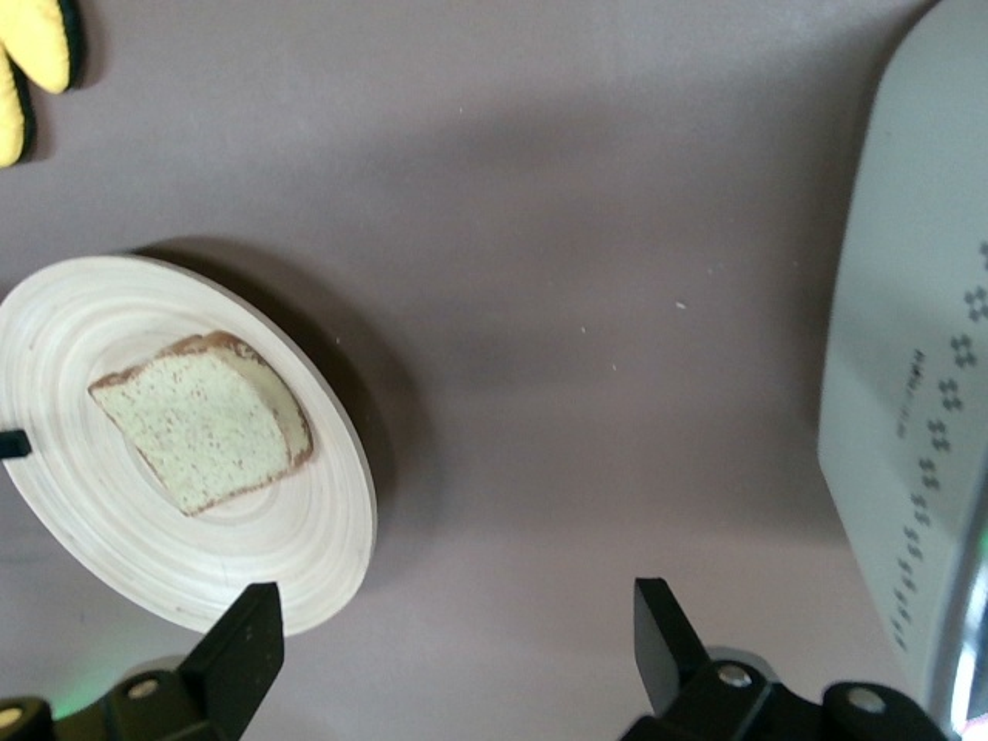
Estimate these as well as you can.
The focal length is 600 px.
* **the bread left/right from fingers:** Left by 17.0 cm
* **the plate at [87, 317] left/right from fingers:** Left by 25.3 cm
* **wrist image vertical delta from the gripper axis to the bread:** Up by 0.3 cm
* **fingers to the bread forward along the approach axis:** 22.3 cm
* **the plate vertical displacement from fingertip boresight, wrist camera:** Up by 7.0 cm
